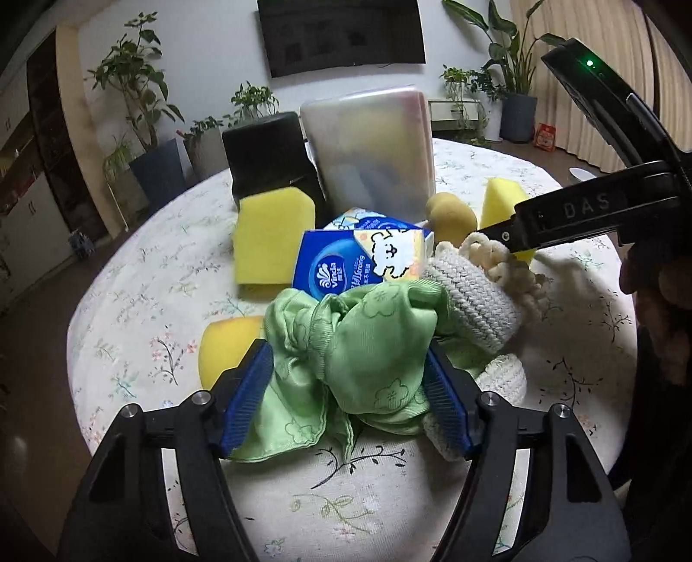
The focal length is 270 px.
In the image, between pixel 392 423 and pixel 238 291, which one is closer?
pixel 392 423

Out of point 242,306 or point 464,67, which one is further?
point 464,67

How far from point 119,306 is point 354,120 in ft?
0.92

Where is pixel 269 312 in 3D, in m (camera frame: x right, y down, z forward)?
(-0.032, 0.015, 0.111)

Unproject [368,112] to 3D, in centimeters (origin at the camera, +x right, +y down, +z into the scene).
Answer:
(1.8, -12.0, 16.6)

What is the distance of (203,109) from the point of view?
156.0 centimetres

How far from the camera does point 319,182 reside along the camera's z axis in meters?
0.21

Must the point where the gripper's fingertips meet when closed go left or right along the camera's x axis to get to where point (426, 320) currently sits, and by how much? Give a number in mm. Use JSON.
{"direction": "right", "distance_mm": 25}

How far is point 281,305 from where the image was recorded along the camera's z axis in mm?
109

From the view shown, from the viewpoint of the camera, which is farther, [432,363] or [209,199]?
[209,199]

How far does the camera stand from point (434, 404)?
8.4cm

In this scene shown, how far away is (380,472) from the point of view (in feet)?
0.30

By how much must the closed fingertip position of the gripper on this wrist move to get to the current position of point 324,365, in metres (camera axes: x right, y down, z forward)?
(-0.006, -0.007, -0.049)

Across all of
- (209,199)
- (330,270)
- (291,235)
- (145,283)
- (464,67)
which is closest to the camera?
(330,270)

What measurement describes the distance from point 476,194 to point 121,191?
2519 mm

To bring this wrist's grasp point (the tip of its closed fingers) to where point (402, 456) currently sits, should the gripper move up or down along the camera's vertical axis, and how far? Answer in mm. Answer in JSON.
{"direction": "down", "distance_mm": 44}

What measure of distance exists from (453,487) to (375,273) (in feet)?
0.34

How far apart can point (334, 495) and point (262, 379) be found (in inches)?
2.40

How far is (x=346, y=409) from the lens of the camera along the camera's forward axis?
0.280ft

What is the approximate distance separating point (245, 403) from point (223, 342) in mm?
45

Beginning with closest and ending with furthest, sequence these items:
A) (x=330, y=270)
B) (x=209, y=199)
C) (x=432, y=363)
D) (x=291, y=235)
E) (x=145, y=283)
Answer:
(x=432, y=363) → (x=330, y=270) → (x=291, y=235) → (x=145, y=283) → (x=209, y=199)

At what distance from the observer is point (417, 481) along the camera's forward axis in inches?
3.36

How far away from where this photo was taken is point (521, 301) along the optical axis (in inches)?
3.84

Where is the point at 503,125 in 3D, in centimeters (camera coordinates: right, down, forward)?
(151.7, -145.2, 189.1)

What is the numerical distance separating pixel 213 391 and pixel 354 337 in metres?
0.05

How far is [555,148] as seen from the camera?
1858 millimetres

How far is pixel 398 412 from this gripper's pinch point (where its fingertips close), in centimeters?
4.9
